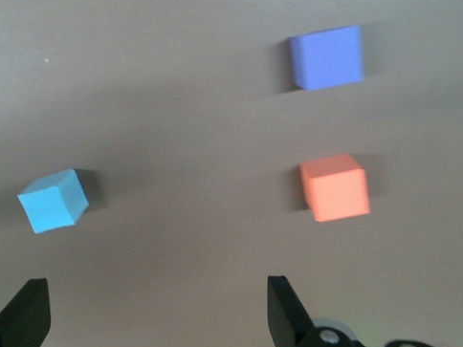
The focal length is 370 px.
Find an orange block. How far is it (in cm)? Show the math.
Pixel: (335, 184)
Opposite edges: (329, 157), (341, 218)
Size in pixels = sqrt((341 - 329)^2 + (218 - 157)^2) = 62 px
True size ≈ 8.0 cm
Depth = focal length * true size / size in pixels = 370 * 8.0 / 62 = 47.7 cm
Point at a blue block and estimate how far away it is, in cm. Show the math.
Pixel: (54, 202)
Opposite edges: (26, 214), (83, 190)
Size in pixels = sqrt((83 - 26)^2 + (214 - 190)^2) = 62 px
True size ≈ 8.2 cm
Depth = focal length * true size / size in pixels = 370 * 8.2 / 62 = 48.9 cm
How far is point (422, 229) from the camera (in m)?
0.518
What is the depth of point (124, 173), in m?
0.530
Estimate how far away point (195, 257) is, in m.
0.564
